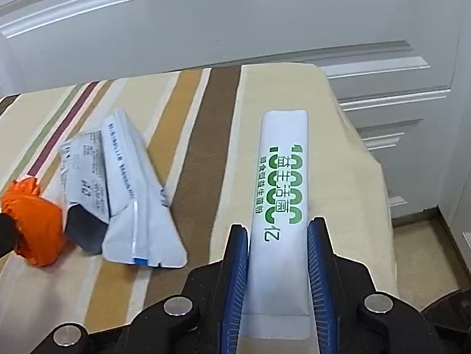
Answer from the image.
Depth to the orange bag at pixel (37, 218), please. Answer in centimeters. about 16.3 centimeters
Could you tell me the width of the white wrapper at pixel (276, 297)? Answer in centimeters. about 1.9 centimeters
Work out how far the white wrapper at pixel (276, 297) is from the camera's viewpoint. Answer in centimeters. about 11.1 centimeters
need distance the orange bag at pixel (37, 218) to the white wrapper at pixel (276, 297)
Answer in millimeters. about 138 millimeters
